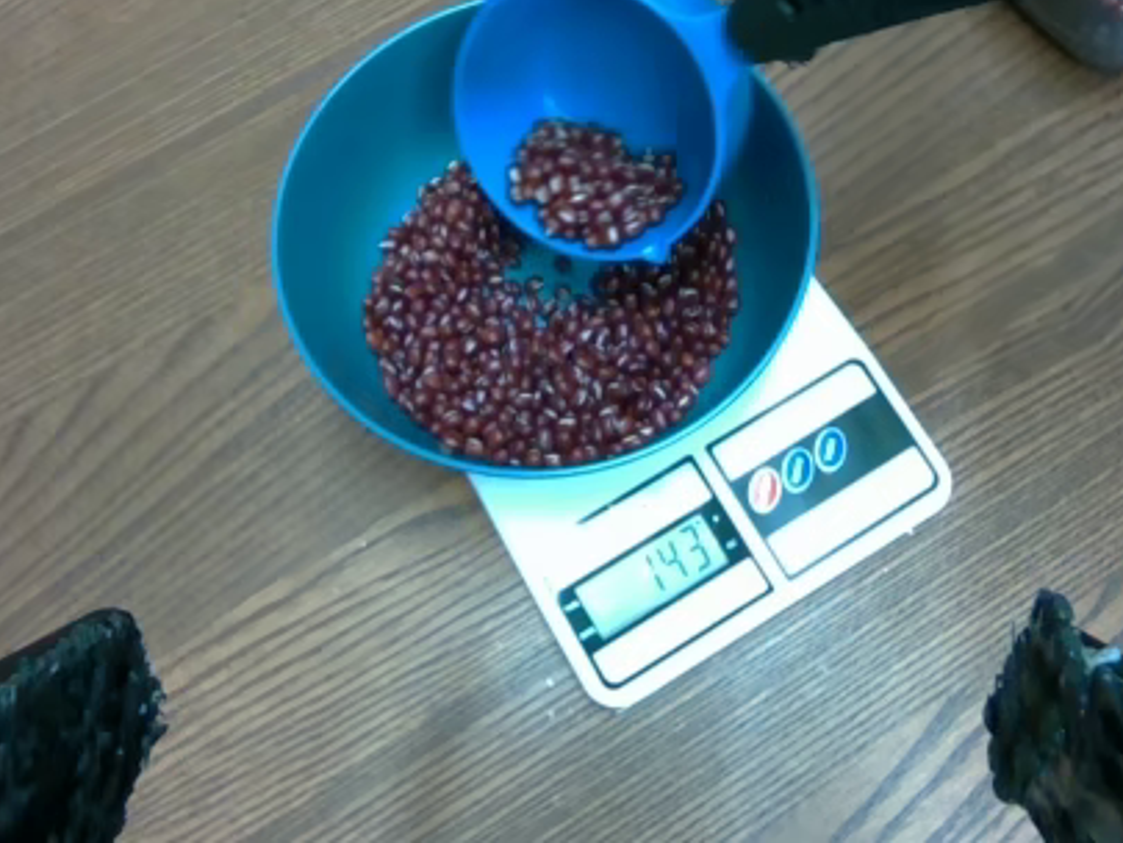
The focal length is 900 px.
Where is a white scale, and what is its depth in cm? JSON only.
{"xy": [672, 547], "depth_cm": 32.0}
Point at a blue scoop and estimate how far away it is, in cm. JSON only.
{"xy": [597, 48], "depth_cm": 26.9}
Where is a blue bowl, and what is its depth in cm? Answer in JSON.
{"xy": [375, 145], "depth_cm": 31.3}
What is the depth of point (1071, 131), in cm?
39.0
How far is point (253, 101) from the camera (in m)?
0.421
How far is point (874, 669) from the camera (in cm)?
31.8
